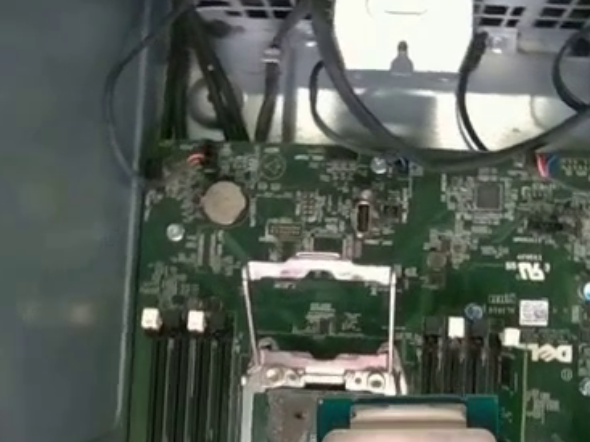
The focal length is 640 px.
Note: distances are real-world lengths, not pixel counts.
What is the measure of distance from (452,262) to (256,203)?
96 millimetres

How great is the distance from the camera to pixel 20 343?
220mm

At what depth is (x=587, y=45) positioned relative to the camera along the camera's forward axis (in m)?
0.305

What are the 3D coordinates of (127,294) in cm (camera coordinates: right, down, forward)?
(-7.5, 3.4, 30.2)

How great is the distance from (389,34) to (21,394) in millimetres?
173

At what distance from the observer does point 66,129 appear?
24.5 centimetres

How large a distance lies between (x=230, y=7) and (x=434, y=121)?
0.365ft

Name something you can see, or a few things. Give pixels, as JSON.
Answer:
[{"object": "cpu cover", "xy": [322, 270]}]

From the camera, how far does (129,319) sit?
302mm

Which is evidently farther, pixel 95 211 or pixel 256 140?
pixel 256 140

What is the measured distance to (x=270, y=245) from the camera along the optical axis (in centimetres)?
30.2

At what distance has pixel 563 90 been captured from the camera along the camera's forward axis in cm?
27.6

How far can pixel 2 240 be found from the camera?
0.208m

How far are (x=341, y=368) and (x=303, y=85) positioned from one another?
0.458 feet

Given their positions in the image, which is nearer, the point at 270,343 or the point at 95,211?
the point at 95,211

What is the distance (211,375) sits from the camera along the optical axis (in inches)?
11.75

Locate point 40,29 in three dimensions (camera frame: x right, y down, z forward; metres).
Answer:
(-0.084, -0.064, 0.225)

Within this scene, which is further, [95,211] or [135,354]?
[135,354]
